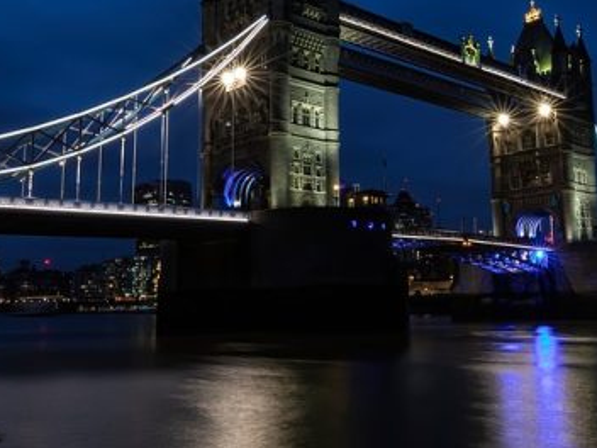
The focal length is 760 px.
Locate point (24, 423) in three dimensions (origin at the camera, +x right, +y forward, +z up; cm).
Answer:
(-529, 1493, -384)

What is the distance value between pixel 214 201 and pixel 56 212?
14.1 metres

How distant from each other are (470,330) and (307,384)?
44069 mm

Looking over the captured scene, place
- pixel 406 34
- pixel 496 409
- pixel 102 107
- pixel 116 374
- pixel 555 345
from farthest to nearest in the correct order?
pixel 406 34 → pixel 102 107 → pixel 555 345 → pixel 116 374 → pixel 496 409

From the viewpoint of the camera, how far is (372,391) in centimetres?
1866

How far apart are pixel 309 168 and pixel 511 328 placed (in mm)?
24219

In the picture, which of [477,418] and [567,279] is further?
[567,279]

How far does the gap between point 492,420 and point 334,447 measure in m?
4.04

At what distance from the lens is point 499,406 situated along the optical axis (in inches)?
633

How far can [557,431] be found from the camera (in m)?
12.8

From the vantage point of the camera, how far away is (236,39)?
52163 millimetres

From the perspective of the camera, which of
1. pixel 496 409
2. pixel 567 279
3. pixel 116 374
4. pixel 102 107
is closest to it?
pixel 496 409

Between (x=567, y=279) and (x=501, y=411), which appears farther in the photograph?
(x=567, y=279)

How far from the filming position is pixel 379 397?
57.1ft

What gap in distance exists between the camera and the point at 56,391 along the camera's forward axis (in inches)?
817

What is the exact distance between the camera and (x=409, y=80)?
6608 cm

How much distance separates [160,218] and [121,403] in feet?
84.5

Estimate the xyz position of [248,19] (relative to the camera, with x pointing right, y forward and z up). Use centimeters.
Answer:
(-354, 5366, 1459)

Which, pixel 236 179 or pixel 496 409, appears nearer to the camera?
pixel 496 409

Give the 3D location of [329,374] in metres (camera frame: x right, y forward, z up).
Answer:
(0.95, 22.93, -4.48)

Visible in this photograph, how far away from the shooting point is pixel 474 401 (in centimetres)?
1693

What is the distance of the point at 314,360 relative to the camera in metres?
28.3

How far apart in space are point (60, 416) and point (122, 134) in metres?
36.6
